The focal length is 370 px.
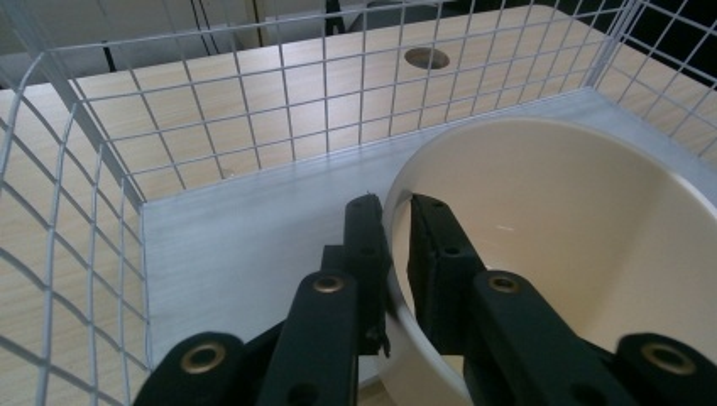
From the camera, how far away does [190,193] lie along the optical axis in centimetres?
23.7

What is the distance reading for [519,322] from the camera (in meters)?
0.06

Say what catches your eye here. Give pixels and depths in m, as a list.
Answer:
- mug [584,254]: 0.171 m

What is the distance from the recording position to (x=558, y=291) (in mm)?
176

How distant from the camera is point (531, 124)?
158mm

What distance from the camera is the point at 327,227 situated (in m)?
0.22

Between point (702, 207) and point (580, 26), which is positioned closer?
point (702, 207)

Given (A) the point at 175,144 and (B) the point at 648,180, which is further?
(A) the point at 175,144

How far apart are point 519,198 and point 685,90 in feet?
1.13

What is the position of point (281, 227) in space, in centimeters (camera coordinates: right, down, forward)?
(-4.7, 1.5, 22.2)

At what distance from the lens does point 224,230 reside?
0.22 m

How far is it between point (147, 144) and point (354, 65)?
21.1cm

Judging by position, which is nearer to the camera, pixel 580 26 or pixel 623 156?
pixel 623 156

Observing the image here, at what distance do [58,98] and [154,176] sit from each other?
15.5 centimetres

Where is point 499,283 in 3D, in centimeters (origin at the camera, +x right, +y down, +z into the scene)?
(2.8, 1.6, 7.2)

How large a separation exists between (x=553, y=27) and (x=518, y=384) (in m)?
0.53

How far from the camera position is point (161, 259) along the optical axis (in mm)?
205

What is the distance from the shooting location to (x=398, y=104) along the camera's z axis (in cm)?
33.4
